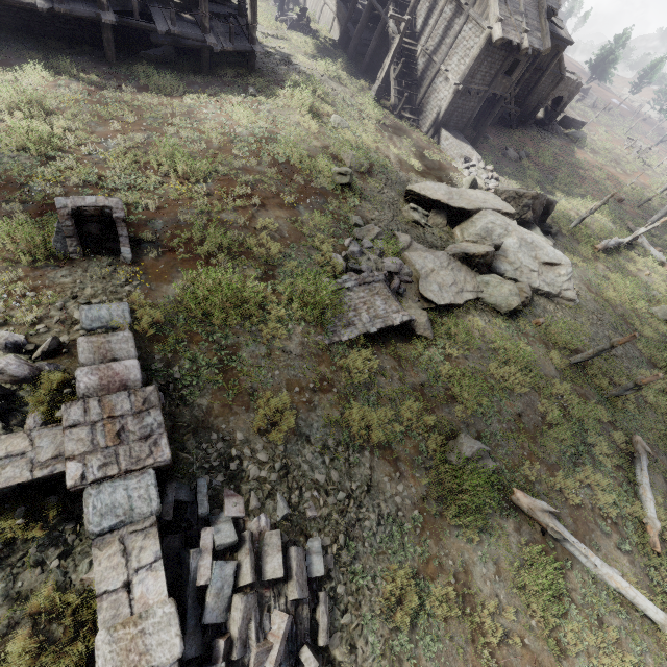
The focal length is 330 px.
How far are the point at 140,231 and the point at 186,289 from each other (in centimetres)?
256

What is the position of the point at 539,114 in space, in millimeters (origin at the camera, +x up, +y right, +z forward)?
(25881, 24282, 39344)

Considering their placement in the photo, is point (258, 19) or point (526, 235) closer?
point (526, 235)

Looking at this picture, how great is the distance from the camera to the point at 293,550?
5.77m

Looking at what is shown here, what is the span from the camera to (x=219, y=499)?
5.89 m

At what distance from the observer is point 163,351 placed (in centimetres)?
713

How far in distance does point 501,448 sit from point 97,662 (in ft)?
30.8

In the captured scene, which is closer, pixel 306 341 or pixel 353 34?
pixel 306 341

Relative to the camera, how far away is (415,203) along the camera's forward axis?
1672cm

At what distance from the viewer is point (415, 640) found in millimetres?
6227

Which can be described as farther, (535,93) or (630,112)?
(630,112)

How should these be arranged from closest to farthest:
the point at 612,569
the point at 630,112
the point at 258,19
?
1. the point at 612,569
2. the point at 258,19
3. the point at 630,112

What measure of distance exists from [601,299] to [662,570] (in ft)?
47.8

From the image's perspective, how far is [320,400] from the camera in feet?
26.6

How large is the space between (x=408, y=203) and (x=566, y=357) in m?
10.1

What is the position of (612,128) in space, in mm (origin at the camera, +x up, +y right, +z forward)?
(32833, 44697, 53469)

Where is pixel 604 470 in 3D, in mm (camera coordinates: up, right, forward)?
(-4138, 8198, 10070)

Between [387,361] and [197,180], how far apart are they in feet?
28.9

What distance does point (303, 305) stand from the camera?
939 centimetres

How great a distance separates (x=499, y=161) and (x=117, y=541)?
32226mm

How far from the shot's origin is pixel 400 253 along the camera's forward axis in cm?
1368

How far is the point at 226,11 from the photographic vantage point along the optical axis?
1819 centimetres

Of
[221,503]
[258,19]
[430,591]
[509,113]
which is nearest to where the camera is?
[221,503]
